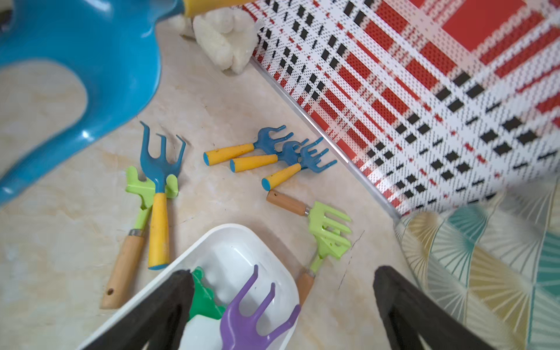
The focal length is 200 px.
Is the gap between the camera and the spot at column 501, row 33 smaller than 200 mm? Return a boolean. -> false
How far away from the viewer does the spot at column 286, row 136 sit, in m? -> 0.482 m
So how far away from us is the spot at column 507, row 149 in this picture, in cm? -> 36.2 cm
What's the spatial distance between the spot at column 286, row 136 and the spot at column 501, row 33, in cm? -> 39.3 cm
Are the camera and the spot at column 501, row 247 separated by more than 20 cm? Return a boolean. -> true
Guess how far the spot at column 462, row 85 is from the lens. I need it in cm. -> 36.2 cm
